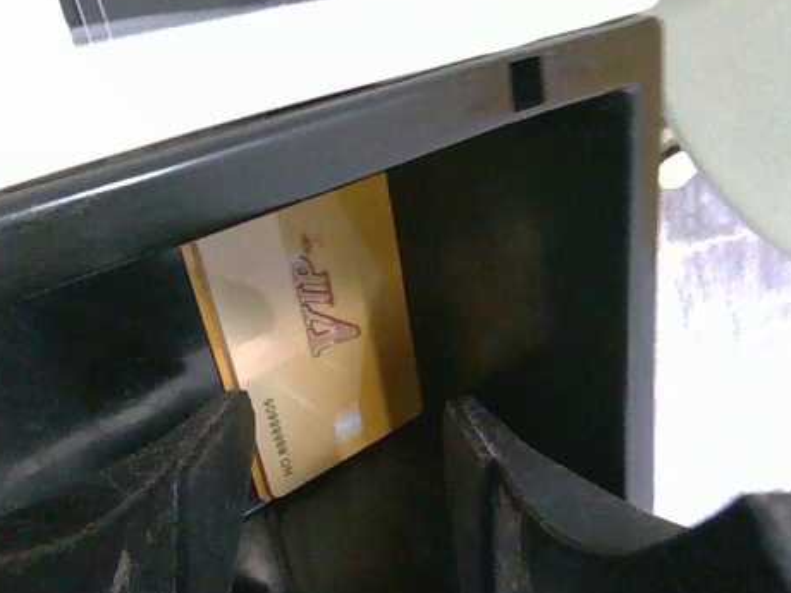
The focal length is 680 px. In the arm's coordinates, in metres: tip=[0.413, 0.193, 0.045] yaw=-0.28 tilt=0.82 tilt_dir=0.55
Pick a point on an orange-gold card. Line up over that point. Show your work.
Orange-gold card: pixel (301, 299)
Where the gripper would land: (283, 356)
Error right in the picture ≈ 0.006 m
Error up in the picture ≈ 0.014 m
Picture right, in the arm's axes = (cos(yaw), sin(yaw)) = (cos(-0.28), sin(-0.28)) = (0.961, -0.276)
Picture up, in the arm's axes = (-sin(yaw), cos(yaw)) = (0.276, 0.961)
Move = error right × picture right + error up × picture up = 0.006 × (0.961, -0.276) + 0.014 × (0.276, 0.961) = (0.010, 0.012) m
New position = tip + move = (0.413, 0.193) + (0.010, 0.012) = (0.423, 0.205) m
Length of the move = √(0.010² + 0.012²) = 0.016 m
Lined up to begin with (within 0.02 m)? 0.016 < 0.02, so yes
